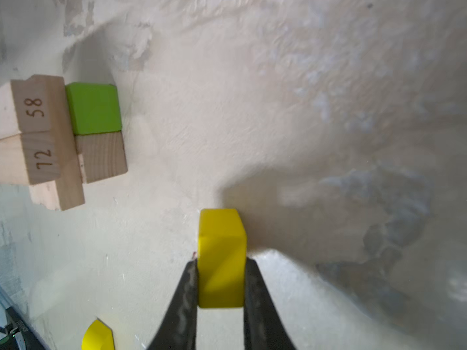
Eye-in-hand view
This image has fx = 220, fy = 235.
Query: Interpolating halfway from the green brick located at (92,99) toward the yellow block located at (222,232), is the new point to the right or left of where you started?
Result: right
Query: One person says the green brick located at (92,99) is left of the yellow block located at (222,232) in the camera view; another says right. Which word did the mistaken person use: right or left?
Result: right
Query: If the camera fired its flash, would the green brick located at (92,99) catch more of that light than the yellow block located at (222,232)?
Result: no
